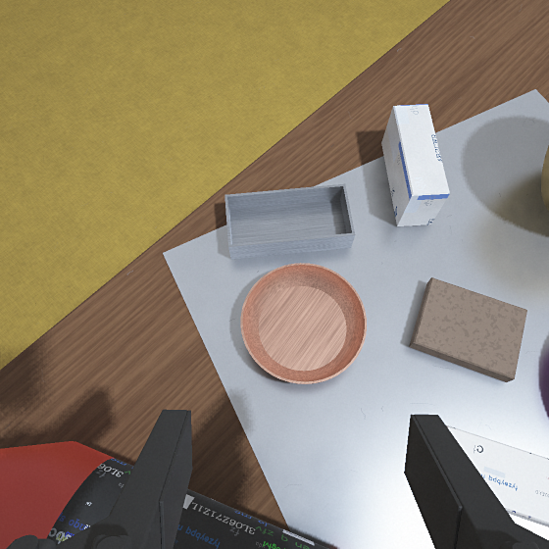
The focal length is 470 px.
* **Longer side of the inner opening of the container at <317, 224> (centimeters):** 7.3
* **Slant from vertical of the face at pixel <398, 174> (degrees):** 0
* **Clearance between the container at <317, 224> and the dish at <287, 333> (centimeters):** 1.4
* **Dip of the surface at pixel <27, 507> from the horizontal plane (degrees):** 17
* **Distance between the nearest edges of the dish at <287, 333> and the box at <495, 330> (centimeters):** 2.8
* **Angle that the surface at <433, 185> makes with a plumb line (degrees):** 90
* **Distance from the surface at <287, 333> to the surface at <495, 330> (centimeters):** 11.7
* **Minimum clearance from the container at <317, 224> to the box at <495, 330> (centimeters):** 5.1
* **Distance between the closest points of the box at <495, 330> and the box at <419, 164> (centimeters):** 4.0
